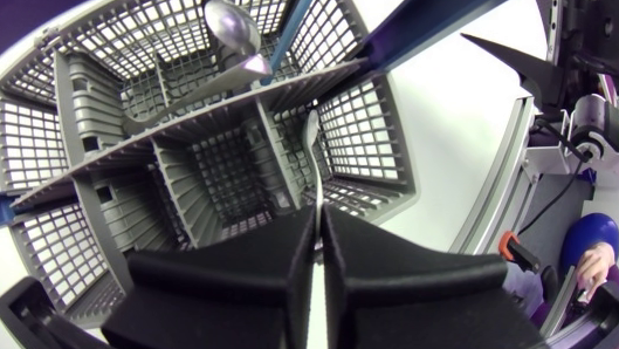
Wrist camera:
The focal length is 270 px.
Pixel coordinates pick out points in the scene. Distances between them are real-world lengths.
Prompt: Please estimate how far point x=234, y=69 lies from point x=253, y=198. Roughly is fine. Say it as you would aloud.
Response: Five inches

Prompt: what's the real distance point x=423, y=70 to point x=349, y=82
Roughly is fine. Say it as you would aloud.
Response: Seven inches

Prompt: From this vantage point, how far off is point x=423, y=70? Roughly is fine. Say it as you would aloud.
Response: Ten inches

Prompt: Tell me the distance from the viewpoint to point x=234, y=69. Roughly is fine. Say it as you would aloud.
Response: Four inches

Prompt: Range to point x=349, y=82? Roughly is fine. Say it as you would aloud.
Response: Six inches

Prompt: Point x=253, y=198 closer than 20 inches to the lens?
Response: Yes

Prompt: Which one is more in the foreground, point x=123, y=50 or point x=437, y=245?
Response: Point x=123, y=50

